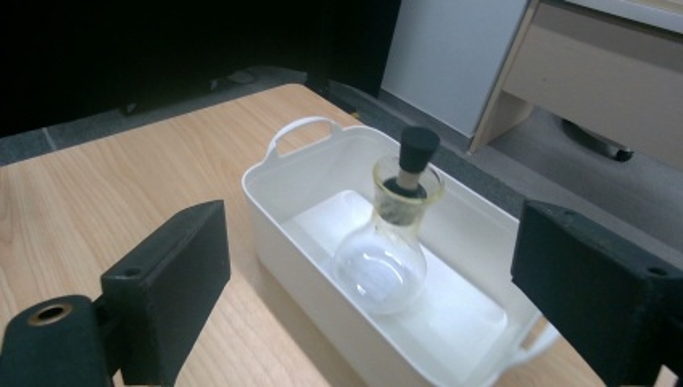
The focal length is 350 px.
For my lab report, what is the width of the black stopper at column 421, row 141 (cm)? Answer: 2.2cm
